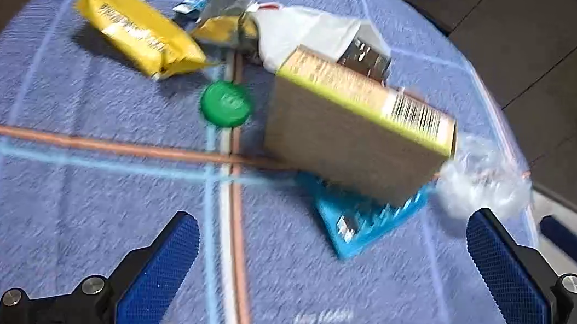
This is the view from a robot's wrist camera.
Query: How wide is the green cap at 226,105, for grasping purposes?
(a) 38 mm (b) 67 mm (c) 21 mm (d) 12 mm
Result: a
